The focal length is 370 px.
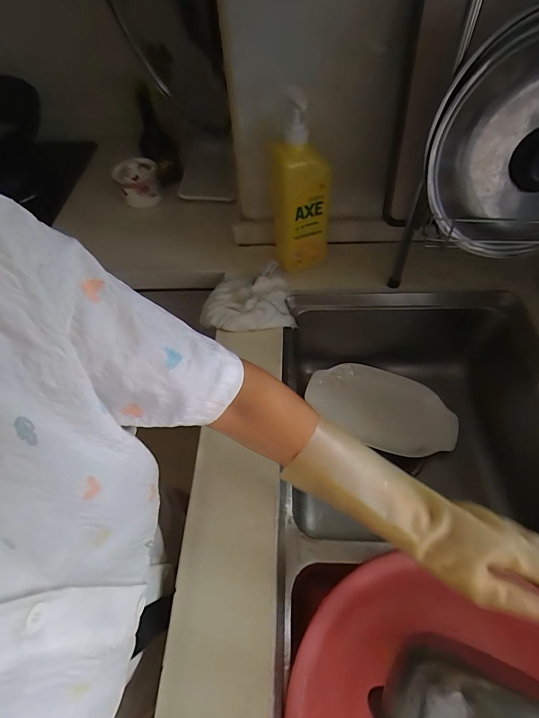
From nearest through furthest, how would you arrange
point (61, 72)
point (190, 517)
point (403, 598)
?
point (190, 517) → point (403, 598) → point (61, 72)

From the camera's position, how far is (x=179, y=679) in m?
0.370

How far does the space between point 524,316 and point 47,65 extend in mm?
1076

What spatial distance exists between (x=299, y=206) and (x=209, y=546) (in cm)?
50.3

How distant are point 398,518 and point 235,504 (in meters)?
0.209

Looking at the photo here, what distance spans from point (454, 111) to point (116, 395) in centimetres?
45.5

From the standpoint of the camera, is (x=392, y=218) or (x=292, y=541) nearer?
(x=292, y=541)

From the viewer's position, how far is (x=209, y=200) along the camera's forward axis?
807 millimetres

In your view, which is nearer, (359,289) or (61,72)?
(359,289)

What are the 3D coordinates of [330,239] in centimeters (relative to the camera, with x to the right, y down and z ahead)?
(12.4, -24.2, 74.4)

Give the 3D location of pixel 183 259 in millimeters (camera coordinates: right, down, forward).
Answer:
(-196, -226, 833)

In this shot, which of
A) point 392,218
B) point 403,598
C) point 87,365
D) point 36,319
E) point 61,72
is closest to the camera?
point 36,319

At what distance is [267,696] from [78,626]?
0.217 metres

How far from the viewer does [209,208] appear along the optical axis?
811 mm

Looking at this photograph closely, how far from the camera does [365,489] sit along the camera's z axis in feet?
1.084

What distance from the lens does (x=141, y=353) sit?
0.802ft

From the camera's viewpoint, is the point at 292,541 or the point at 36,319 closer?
the point at 36,319

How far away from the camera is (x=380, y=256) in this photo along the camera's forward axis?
2.429ft

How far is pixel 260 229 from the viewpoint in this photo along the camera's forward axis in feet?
2.397

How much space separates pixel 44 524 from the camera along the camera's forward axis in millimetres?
238

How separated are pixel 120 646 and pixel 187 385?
0.696 feet

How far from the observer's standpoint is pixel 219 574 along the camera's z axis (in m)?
0.414

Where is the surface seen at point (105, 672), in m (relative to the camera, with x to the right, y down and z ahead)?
(-0.120, 0.231, 0.269)
